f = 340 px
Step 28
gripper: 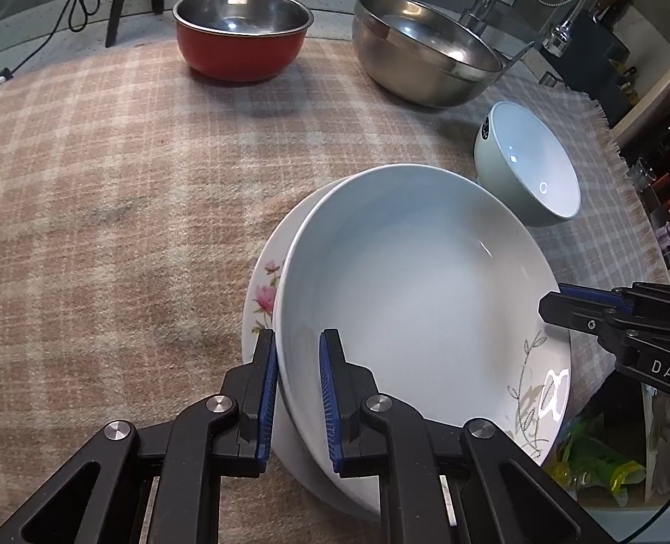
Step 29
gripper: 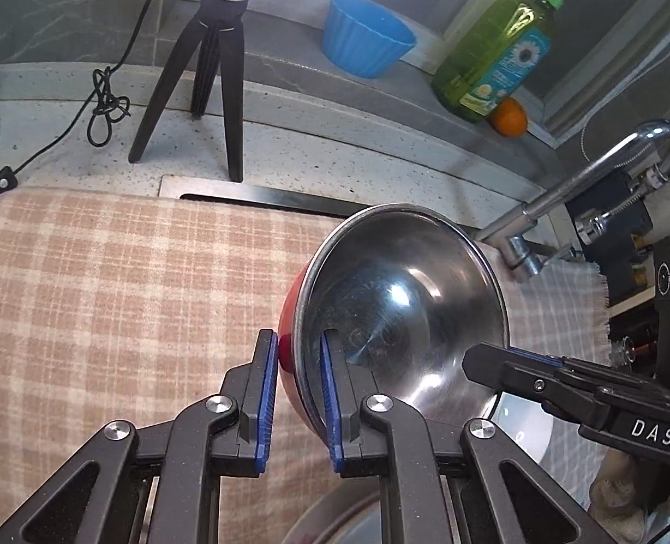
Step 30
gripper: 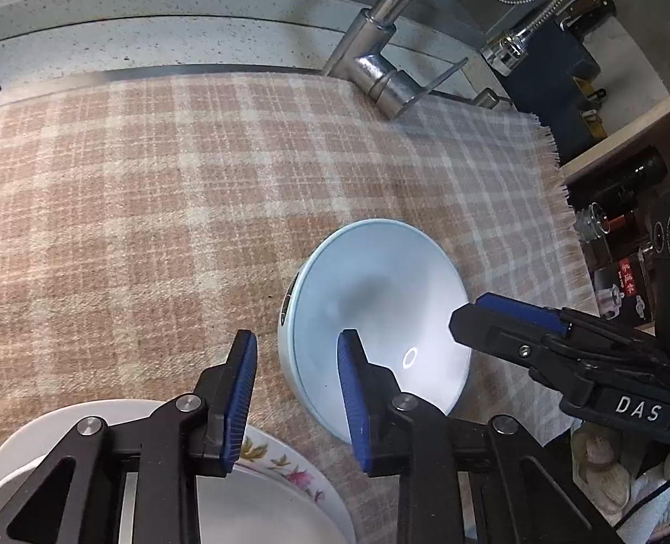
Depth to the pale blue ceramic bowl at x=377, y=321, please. Around 7.6in
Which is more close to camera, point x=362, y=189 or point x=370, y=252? Point x=370, y=252
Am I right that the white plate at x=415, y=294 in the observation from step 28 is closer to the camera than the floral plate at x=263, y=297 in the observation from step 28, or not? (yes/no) No
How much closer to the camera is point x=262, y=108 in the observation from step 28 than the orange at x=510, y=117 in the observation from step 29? 8.4in
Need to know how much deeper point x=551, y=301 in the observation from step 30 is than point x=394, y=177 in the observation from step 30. Around 3.6in
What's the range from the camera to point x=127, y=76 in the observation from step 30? Around 8.0in
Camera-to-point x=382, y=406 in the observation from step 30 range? Around 3.2in
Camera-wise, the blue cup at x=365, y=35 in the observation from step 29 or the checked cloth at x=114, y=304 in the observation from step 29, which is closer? The checked cloth
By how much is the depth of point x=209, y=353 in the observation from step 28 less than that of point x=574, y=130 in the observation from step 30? 9.8in
